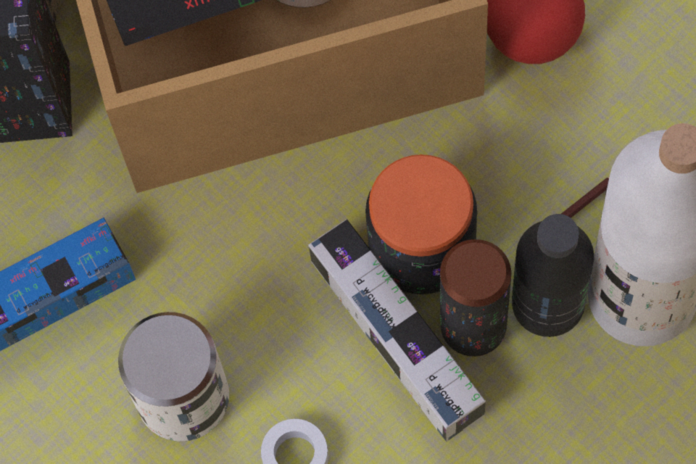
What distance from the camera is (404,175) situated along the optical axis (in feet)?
5.380

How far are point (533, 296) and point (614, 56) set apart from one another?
0.268m

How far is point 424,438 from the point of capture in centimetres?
166.9

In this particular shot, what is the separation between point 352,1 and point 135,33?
0.247 m

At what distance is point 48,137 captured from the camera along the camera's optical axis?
1.770 metres

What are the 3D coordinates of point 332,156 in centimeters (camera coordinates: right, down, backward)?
(-1.3, -6.3, -175.6)

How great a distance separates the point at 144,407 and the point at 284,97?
267mm

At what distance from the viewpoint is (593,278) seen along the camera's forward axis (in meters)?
1.648

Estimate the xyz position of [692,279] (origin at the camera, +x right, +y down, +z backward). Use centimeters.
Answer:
(25.3, 3.5, -155.3)

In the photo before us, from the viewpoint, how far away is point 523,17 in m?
1.713

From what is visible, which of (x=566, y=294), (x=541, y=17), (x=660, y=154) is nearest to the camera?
(x=660, y=154)

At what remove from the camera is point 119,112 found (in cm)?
160.2

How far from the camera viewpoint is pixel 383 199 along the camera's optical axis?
163.4 cm

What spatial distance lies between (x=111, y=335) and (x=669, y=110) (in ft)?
1.625

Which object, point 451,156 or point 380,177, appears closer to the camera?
point 380,177

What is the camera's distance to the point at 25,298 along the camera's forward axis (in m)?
1.680

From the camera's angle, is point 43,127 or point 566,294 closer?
point 566,294
